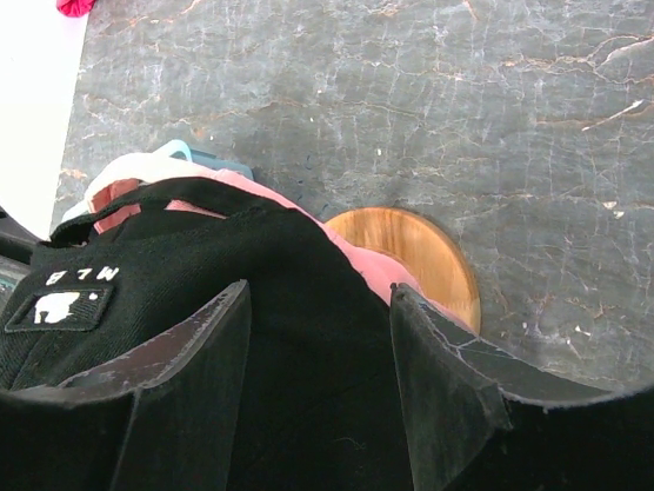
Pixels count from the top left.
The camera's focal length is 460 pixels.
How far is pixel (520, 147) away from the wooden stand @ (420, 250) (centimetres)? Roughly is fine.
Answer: Measured point to point, pixel (520, 147) and the wooden stand @ (420, 250) are 9 cm apart.
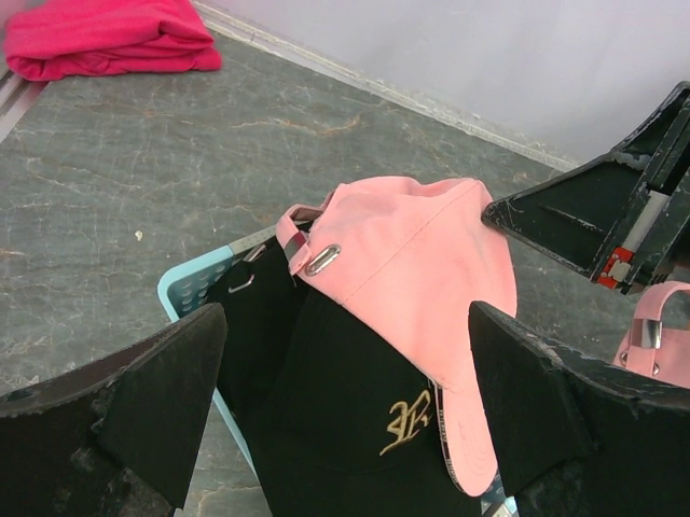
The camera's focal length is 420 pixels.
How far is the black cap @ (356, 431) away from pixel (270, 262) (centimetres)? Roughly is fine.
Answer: Measured point to point, the black cap @ (356, 431) and pixel (270, 262) are 12 cm apart.
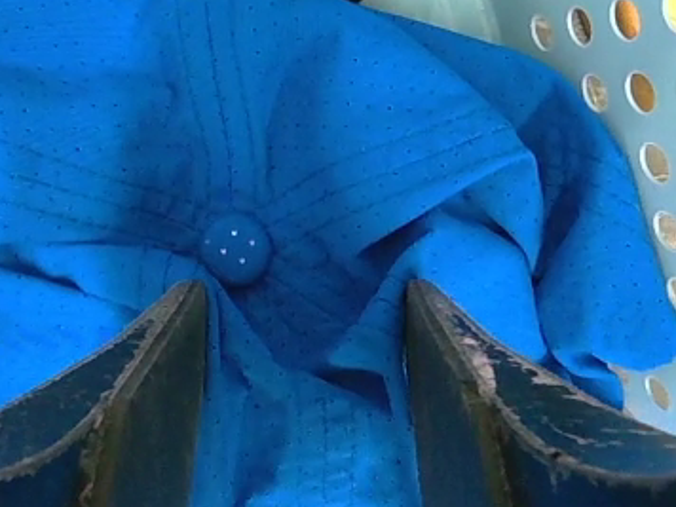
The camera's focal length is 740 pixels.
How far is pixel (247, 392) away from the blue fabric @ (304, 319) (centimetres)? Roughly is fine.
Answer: Measured point to point, pixel (247, 392) and the blue fabric @ (304, 319) are 2 cm apart.
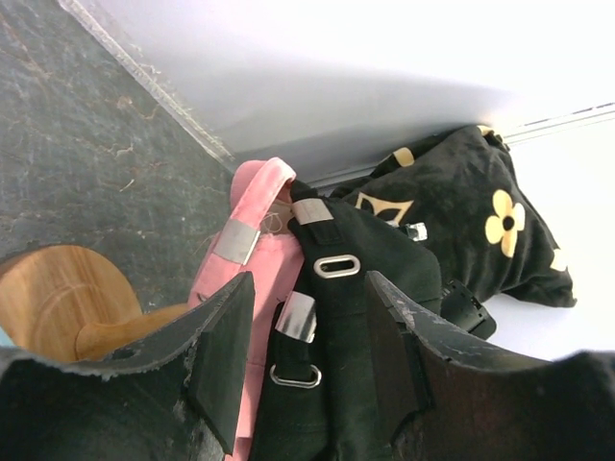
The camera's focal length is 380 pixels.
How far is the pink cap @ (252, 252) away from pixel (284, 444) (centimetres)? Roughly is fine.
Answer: Measured point to point, the pink cap @ (252, 252) and pixel (284, 444) are 10 cm apart.
